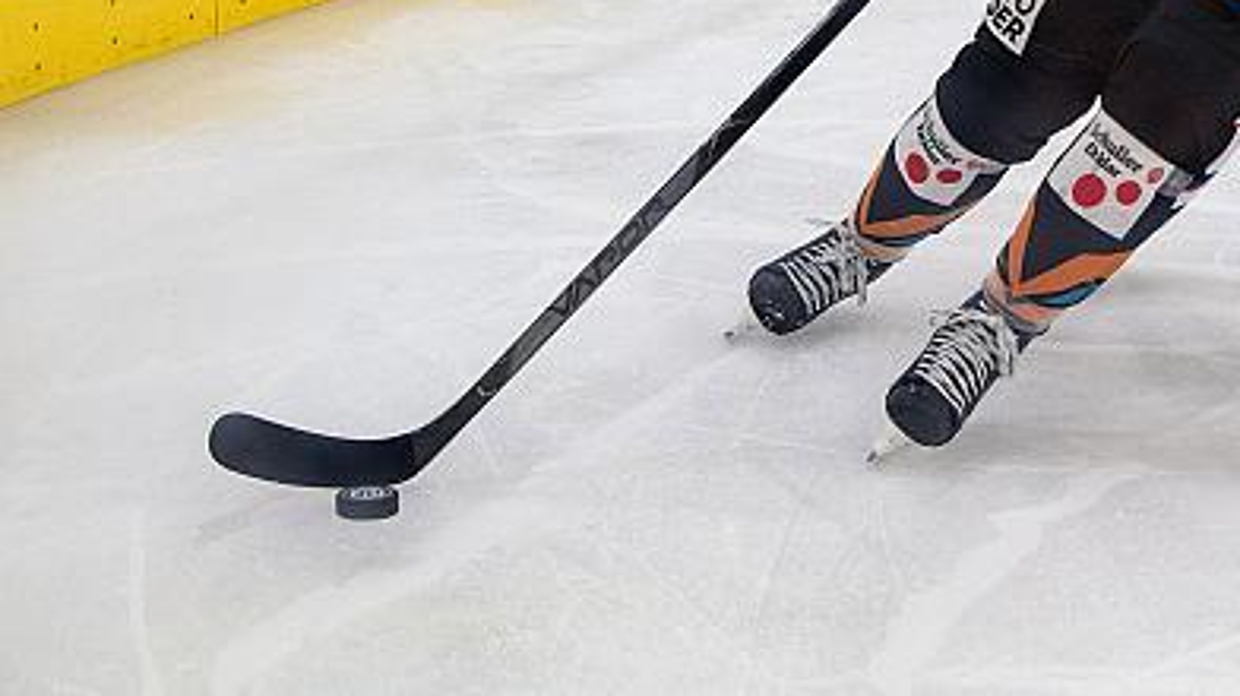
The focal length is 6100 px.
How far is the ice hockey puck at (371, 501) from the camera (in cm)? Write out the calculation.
Opposite edges: (334, 503), (399, 503)
Physical span ~ 6.1 cm
Span in the image = 399 - 334 = 65 px
Depth = focal length * physical span / span in the image = 6100 * 6.1 / 65 = 572.5 cm
